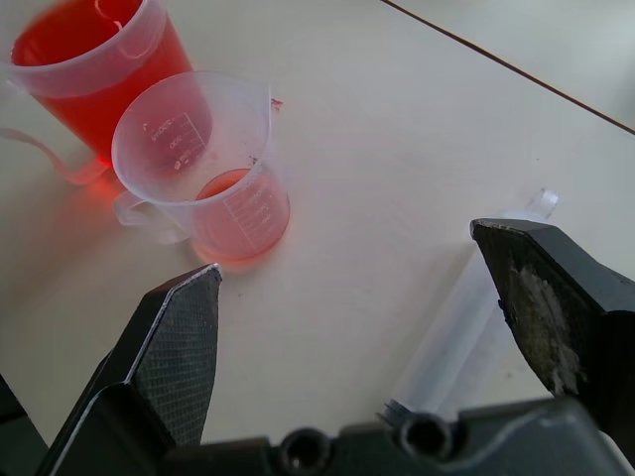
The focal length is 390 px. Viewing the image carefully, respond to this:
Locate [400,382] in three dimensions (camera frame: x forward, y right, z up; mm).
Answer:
(212, 48, -79)

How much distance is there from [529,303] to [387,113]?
23.3cm

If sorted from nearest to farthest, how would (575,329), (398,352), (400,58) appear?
(575,329) < (398,352) < (400,58)

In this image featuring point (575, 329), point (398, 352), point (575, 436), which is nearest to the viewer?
point (575, 436)

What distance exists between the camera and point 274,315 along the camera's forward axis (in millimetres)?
231

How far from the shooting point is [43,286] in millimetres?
247

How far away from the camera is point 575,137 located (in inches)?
10.81

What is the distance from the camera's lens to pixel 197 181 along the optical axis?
0.244 metres

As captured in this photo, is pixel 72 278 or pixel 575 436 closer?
pixel 575 436

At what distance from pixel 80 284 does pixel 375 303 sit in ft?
0.612

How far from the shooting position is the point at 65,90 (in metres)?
0.201

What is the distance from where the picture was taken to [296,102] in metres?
0.291

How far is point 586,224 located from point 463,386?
136 millimetres

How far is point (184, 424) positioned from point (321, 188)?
0.205 meters

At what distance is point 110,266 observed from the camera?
249 millimetres

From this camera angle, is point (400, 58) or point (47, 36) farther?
point (400, 58)

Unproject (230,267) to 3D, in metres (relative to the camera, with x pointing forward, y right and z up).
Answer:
(0.243, -0.051, -0.018)

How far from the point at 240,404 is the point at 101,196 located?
169 mm

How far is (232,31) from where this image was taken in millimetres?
322

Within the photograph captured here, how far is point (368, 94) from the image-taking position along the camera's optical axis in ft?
0.961

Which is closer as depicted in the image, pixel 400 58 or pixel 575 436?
pixel 575 436

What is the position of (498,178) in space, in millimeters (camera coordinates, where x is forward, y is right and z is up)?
(261, 126, 40)
